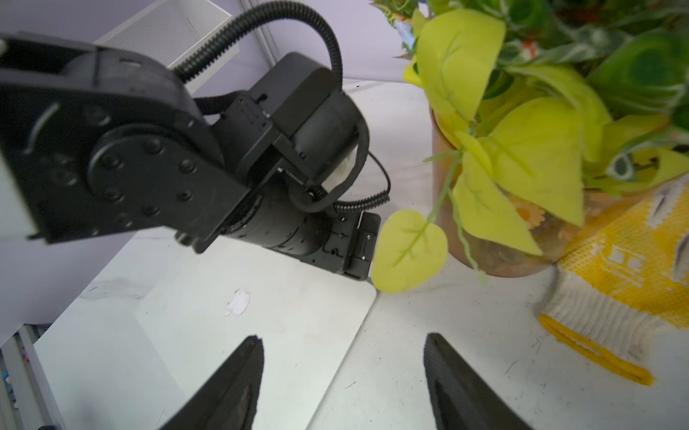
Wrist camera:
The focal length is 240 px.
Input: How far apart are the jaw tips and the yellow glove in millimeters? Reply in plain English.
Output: About 294 millimeters straight-line.
